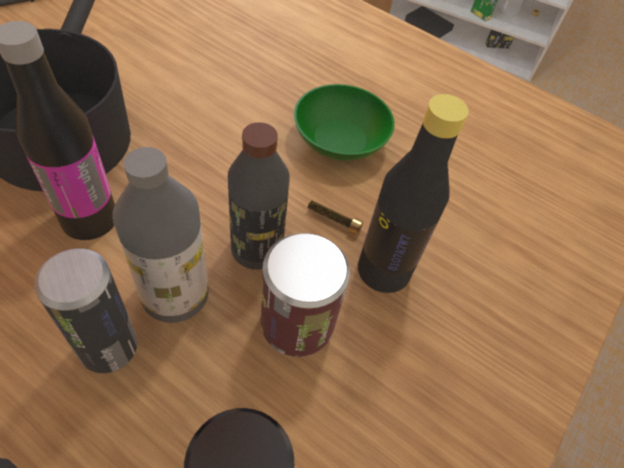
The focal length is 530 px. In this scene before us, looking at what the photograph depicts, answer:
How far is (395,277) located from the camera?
0.541 meters

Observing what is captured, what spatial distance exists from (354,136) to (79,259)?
1.314ft

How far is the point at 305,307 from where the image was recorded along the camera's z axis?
1.408ft

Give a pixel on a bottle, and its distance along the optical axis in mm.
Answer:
[257,196], 470 mm

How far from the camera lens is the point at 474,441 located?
48.6cm

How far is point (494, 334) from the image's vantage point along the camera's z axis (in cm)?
55.1

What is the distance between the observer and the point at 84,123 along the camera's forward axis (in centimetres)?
47.4

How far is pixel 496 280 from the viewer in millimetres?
591

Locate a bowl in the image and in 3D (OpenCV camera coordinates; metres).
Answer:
(343, 122), at (0.042, -0.149, 0.709)

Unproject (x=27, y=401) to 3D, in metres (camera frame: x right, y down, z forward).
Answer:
(-0.250, 0.147, 0.468)

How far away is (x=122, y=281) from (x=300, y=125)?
0.945 feet

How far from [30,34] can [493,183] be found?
0.528 m

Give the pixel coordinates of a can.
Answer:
(87, 309)

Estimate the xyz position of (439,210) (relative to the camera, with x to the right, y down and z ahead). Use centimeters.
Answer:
(11.0, -2.0, 46.0)

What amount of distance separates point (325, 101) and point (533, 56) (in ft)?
5.504

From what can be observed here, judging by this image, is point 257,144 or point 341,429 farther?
point 341,429

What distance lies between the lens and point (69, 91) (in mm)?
687

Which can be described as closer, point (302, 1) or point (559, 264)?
point (559, 264)

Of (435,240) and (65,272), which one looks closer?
(65,272)

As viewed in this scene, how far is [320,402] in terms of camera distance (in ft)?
1.617
